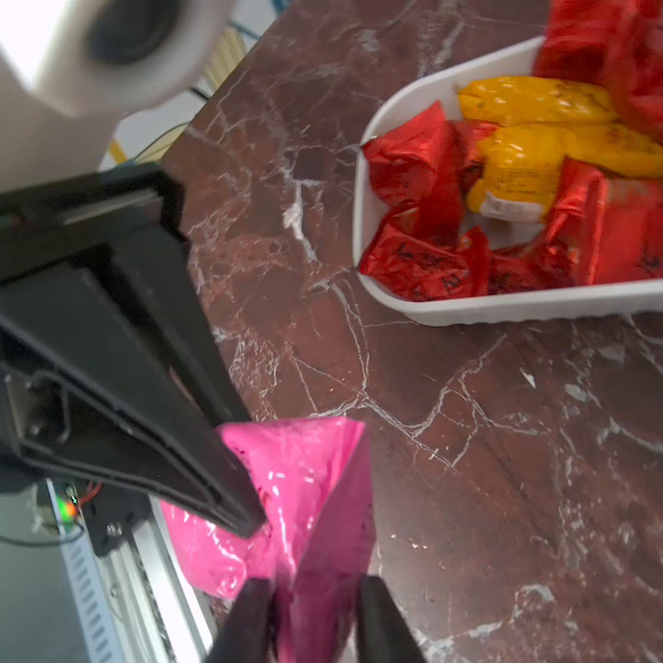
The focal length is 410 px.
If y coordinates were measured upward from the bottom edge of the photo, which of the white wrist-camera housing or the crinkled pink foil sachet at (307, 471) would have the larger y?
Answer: The white wrist-camera housing
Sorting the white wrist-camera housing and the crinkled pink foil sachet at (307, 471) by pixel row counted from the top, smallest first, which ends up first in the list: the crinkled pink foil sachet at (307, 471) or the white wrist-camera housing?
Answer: The white wrist-camera housing
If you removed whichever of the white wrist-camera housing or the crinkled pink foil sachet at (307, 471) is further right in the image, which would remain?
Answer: The white wrist-camera housing
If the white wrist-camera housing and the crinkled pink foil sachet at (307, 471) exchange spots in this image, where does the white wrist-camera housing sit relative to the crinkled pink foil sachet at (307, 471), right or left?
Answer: Right
